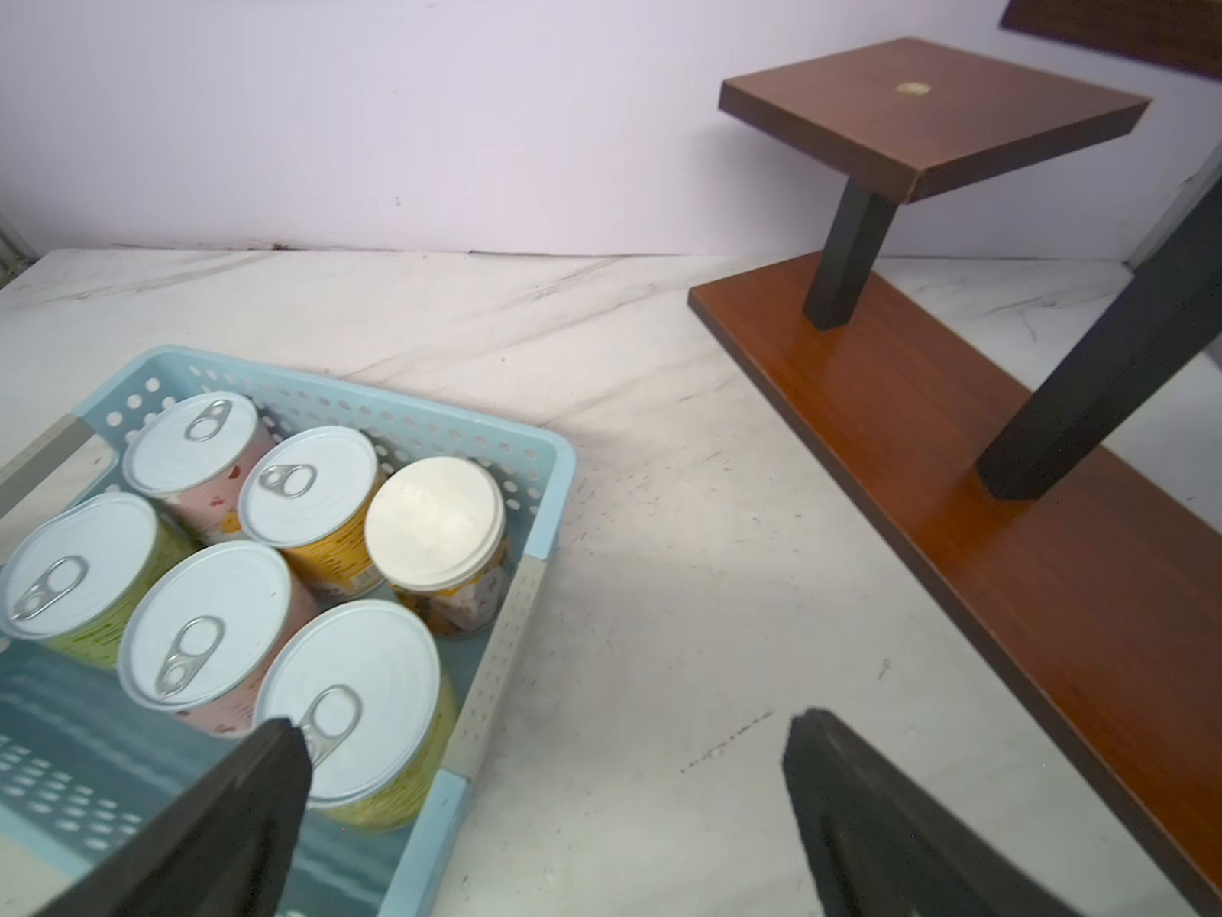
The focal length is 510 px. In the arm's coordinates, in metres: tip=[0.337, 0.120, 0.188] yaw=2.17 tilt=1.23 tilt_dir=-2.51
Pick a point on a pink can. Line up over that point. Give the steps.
Pink can: at (211, 625)
Where the gripper would land: (574, 876)
Error right in the picture ~ -0.162 m
Error up in the picture ~ 0.078 m
Picture right, in the arm's axes = (cos(yaw), sin(yaw)) = (cos(2.17), sin(2.17)) = (-0.564, 0.826)
Picture up, in the arm's axes = (-sin(yaw), cos(yaw)) = (-0.826, -0.564)
Move = error right * picture right + error up * picture up = -0.162 * (-0.564, 0.826) + 0.078 * (-0.826, -0.564) = (0.027, -0.178) m
Target = tip + move = (0.337, 0.120) + (0.027, -0.178) = (0.364, -0.058) m
Length of the move = sqrt(0.027**2 + (-0.178)**2) = 0.180 m
Lined up before the move (within 0.02 m)? 0.180 >= 0.02, so no
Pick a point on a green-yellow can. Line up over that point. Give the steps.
Green-yellow can: at (84, 568)
Where the gripper would land: (574, 876)
Error right in the picture ~ -0.242 m
Error up in the picture ~ 0.107 m
Picture right, in the arm's axes = (cos(yaw), sin(yaw)) = (cos(2.17), sin(2.17)) = (-0.564, 0.826)
Picture up, in the arm's axes = (-sin(yaw), cos(yaw)) = (-0.826, -0.564)
Move = error right * picture right + error up * picture up = -0.242 * (-0.564, 0.826) + 0.107 * (-0.826, -0.564) = (0.048, -0.260) m
Target = tip + move = (0.337, 0.120) + (0.048, -0.260) = (0.385, -0.140) m
Length of the move = sqrt(0.048**2 + (-0.260)**2) = 0.264 m
Lined up before the move (within 0.02 m)? 0.264 >= 0.02, so no
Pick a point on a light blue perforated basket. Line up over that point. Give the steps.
Light blue perforated basket: at (27, 733)
Where the gripper would land: (574, 876)
Error right in the picture ~ -0.285 m
Error up in the picture ~ 0.053 m
Picture right, in the arm's axes = (cos(yaw), sin(yaw)) = (cos(2.17), sin(2.17)) = (-0.564, 0.826)
Picture up, in the arm's axes = (-sin(yaw), cos(yaw)) = (-0.826, -0.564)
Move = error right * picture right + error up * picture up = -0.285 * (-0.564, 0.826) + 0.053 * (-0.826, -0.564) = (0.117, -0.265) m
Target = tip + move = (0.337, 0.120) + (0.117, -0.265) = (0.454, -0.145) m
Length of the move = sqrt(0.117**2 + (-0.265)**2) = 0.290 m
Lined up before the move (within 0.02 m)? 0.290 >= 0.02, so no
